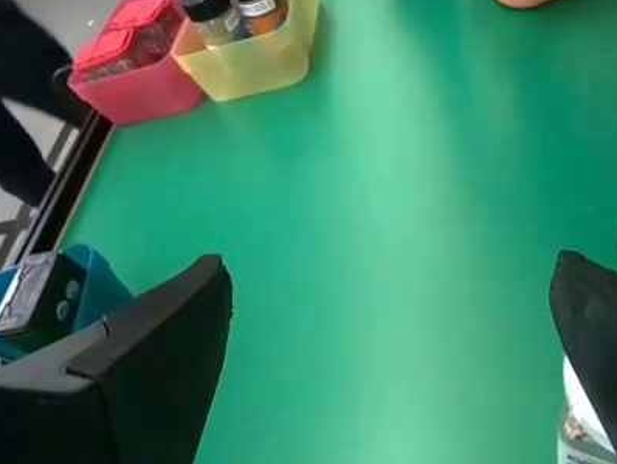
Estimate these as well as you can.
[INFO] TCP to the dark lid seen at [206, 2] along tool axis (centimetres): 39
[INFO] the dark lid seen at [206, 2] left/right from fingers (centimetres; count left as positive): 14
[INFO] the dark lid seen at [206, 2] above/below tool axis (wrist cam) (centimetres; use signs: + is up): 6
